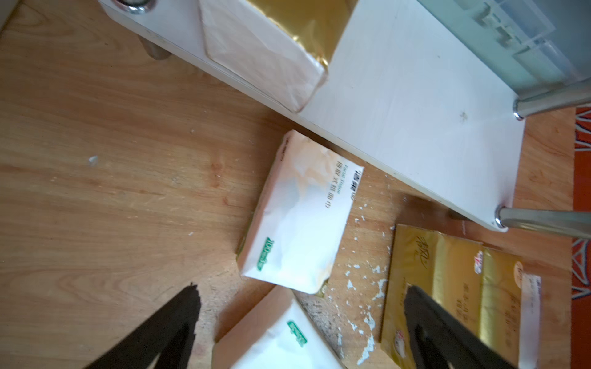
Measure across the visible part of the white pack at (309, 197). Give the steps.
Real span ≈ 12.9 cm
Endpoints: (276, 283), (328, 149)
Apparent span = √((328 − 276)² + (283 − 149)²) = 144 px
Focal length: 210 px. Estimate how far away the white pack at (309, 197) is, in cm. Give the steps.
Depth = focal length × real span ÷ apparent span = 210 × 12.9 ÷ 144 = 18.8 cm
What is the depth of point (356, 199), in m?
0.28
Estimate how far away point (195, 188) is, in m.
0.21
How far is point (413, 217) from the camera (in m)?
0.32
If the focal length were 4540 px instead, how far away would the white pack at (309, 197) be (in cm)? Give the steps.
Depth = focal length × real span ÷ apparent span = 4540 × 12.9 ÷ 144 = 406.7 cm
